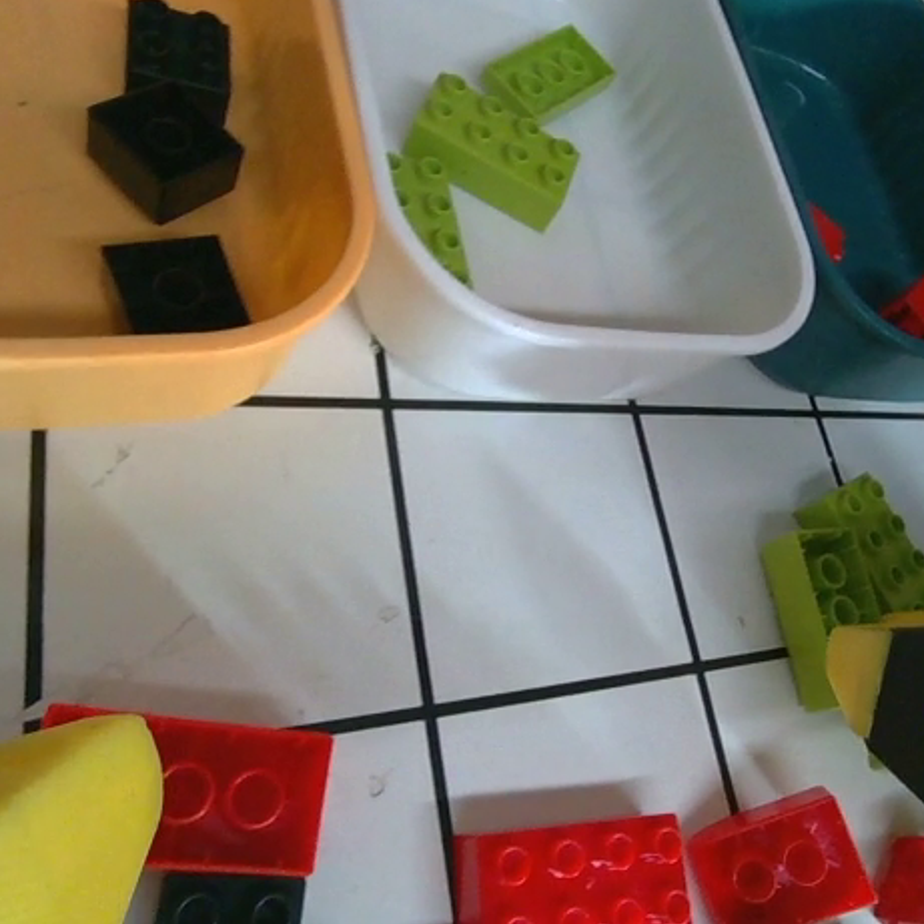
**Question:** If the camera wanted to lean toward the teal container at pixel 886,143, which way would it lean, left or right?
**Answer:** Right.

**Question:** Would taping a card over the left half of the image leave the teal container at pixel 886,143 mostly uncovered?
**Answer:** Yes.

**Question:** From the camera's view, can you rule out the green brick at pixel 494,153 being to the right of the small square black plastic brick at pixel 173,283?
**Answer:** No.

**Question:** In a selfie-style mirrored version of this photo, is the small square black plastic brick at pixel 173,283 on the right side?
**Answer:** Yes.

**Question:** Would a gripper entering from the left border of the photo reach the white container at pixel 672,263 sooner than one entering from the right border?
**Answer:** No.

